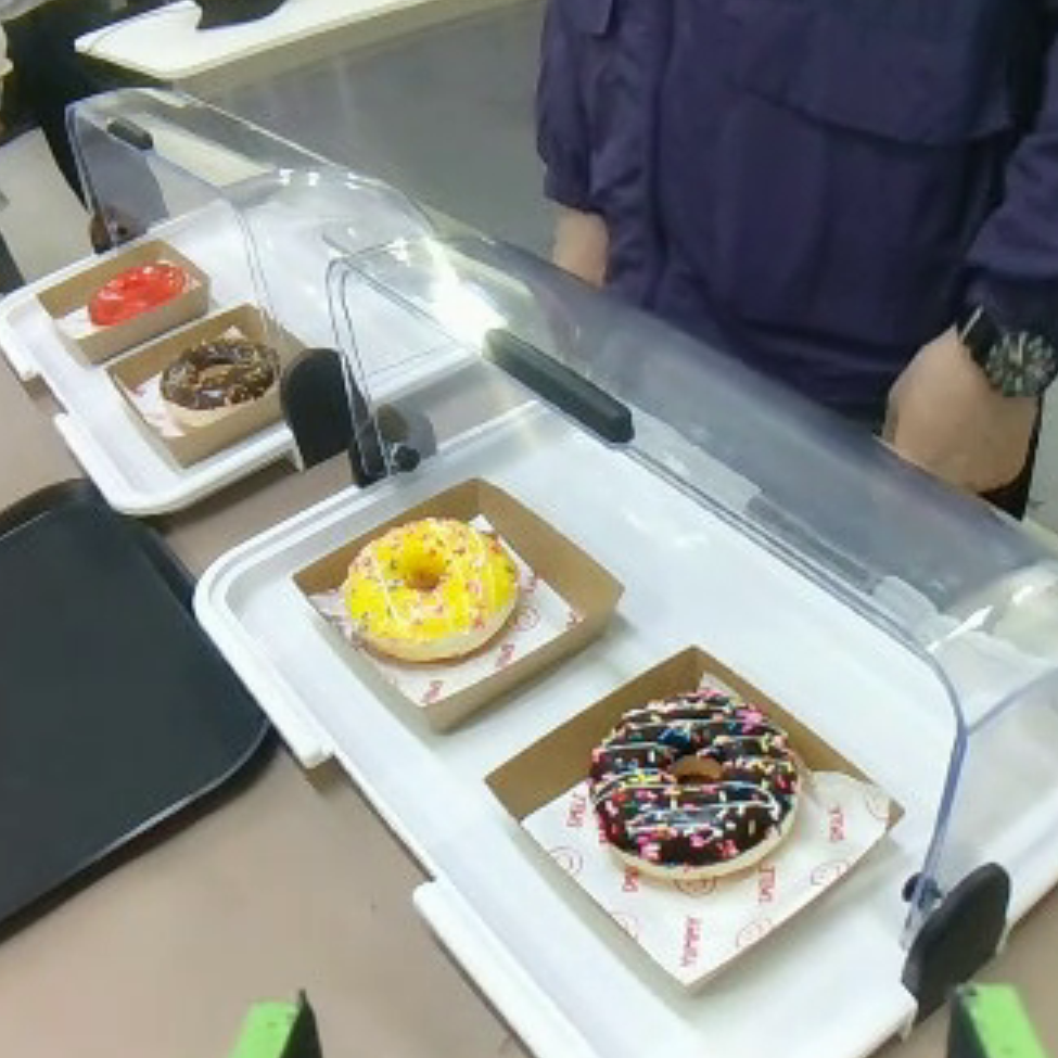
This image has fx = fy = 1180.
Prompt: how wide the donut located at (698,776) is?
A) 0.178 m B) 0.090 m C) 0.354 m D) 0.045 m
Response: B

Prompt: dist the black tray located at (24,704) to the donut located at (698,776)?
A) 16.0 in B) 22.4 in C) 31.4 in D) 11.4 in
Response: A

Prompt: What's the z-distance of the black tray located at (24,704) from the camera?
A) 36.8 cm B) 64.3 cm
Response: B

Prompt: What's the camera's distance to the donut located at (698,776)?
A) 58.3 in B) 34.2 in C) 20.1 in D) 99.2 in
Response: C

